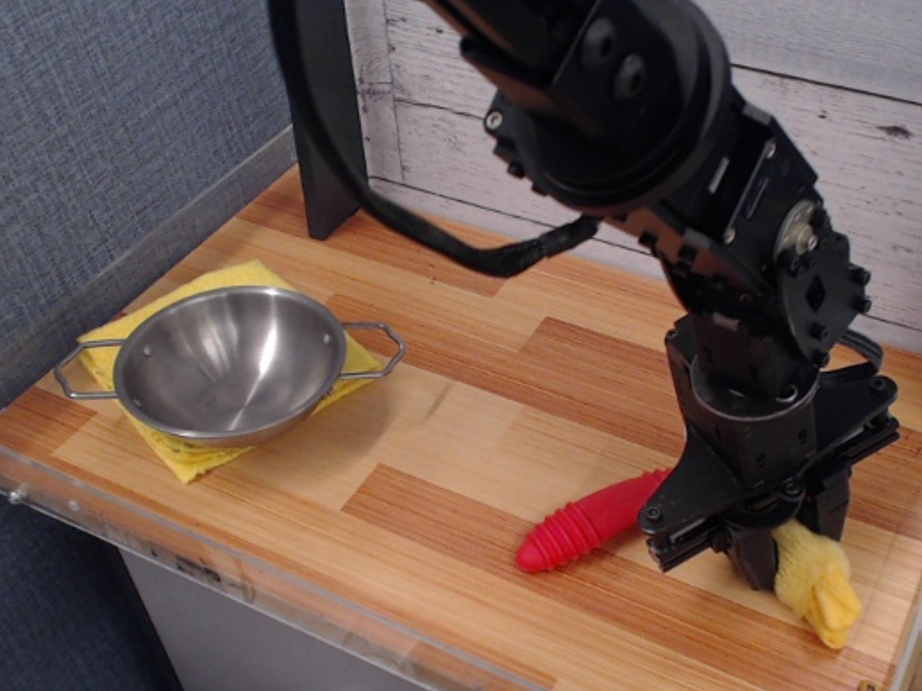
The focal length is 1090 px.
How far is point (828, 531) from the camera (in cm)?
40.8
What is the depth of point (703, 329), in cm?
32.9
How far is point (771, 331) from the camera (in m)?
0.311
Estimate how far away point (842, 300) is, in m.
0.323
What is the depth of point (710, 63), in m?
0.227
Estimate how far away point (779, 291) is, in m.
0.297
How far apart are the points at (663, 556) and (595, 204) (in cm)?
18.4
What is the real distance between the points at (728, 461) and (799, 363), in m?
0.053
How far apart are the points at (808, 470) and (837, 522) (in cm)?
2.8
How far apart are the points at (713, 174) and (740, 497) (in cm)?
14.6
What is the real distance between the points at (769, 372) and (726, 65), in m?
0.122
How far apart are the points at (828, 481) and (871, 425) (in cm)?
2.8
